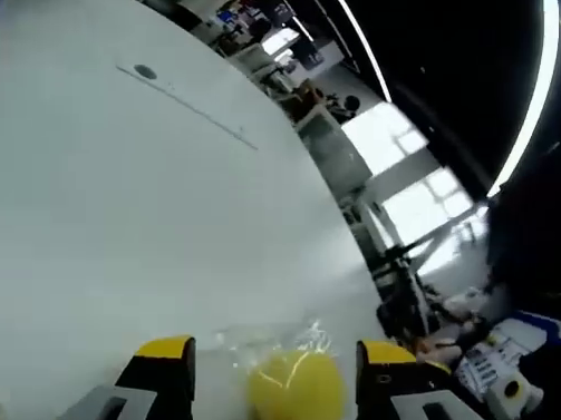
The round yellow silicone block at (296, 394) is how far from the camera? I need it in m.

Looks like 0.117 meters.

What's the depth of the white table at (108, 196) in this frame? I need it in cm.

Looks like 13.3 centimeters.

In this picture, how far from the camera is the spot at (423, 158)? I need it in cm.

Roughly 412.4 centimeters from the viewpoint.

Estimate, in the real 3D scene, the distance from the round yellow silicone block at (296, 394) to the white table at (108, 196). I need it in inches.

roughly 7.3 inches

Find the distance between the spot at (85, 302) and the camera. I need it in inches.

The camera is 3.3 inches from the spot at (85, 302).

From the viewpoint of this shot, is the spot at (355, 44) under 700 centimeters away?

yes

